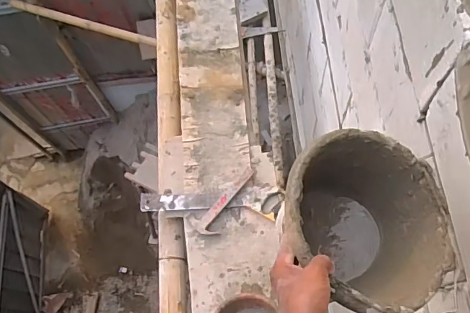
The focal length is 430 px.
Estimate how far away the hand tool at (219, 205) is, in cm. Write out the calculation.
Opposite edges: (195, 229), (253, 171)
True size across the view ≈ 28.2 cm
Apparent size = √((253 - 195)² + (229 - 171)²) = 82 px
Distance = focal length × true size / apparent size = 430 × 28.2 / 82 = 147.9 cm
